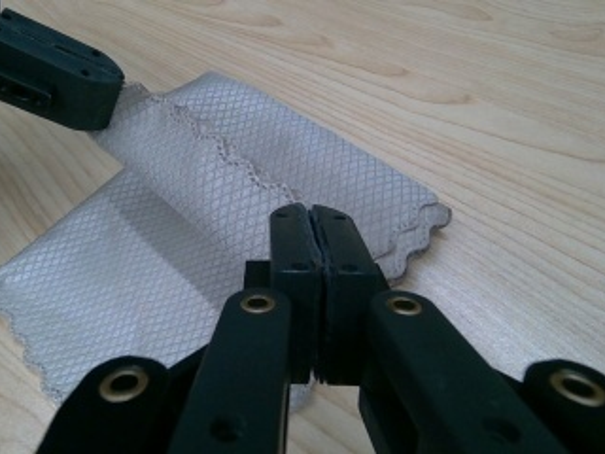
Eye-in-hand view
The estimated depth of the surface at 443,21 from the camera is 0.22 m.
Looking through the camera, the surface at 352,400 is about 0.13 m away.
By my estimate, the surface at 430,70 is 0.20 m from the camera.
Between the surface at 27,53 and the surface at 477,123, the one more in the foreground is the surface at 27,53.
The actual distance between the surface at 290,167 and the surface at 430,70 is close to 0.10 m.
The camera depth at the surface at 25,127 is 0.22 m.
The camera is separated from the surface at 290,167 by 0.16 m.
